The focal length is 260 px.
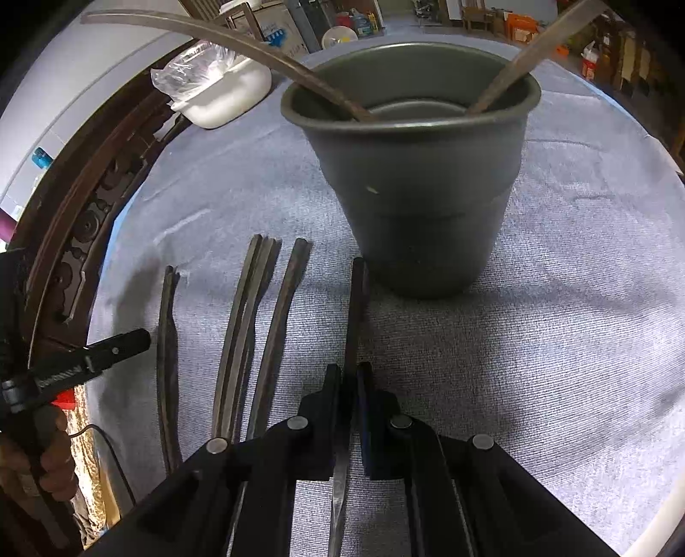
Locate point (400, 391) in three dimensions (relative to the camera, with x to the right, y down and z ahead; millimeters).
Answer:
(26, 42, 118)

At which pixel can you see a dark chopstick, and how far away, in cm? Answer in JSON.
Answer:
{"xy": [355, 312], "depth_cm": 13.9}

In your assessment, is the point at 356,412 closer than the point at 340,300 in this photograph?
Yes

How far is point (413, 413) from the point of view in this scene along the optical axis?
11.2 cm

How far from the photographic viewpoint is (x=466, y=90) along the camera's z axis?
0.246 feet

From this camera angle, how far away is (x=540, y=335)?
0.347 feet

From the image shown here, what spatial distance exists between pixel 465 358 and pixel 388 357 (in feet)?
0.123

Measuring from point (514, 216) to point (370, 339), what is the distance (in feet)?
0.380

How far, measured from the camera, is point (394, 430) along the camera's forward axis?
0.254 feet

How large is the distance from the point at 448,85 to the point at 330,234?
0.113m

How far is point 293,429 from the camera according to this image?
0.077m

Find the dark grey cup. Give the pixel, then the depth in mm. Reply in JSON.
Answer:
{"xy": [420, 188], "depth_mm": 60}

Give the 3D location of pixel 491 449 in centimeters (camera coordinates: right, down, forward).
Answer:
(4.4, 4.5, 6.2)

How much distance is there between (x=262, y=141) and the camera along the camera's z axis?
0.245m

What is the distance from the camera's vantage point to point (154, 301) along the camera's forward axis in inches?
7.85

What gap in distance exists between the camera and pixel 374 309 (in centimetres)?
13.7

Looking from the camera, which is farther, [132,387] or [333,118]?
[132,387]

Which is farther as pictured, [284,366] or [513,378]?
[284,366]

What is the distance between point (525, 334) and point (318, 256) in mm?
126
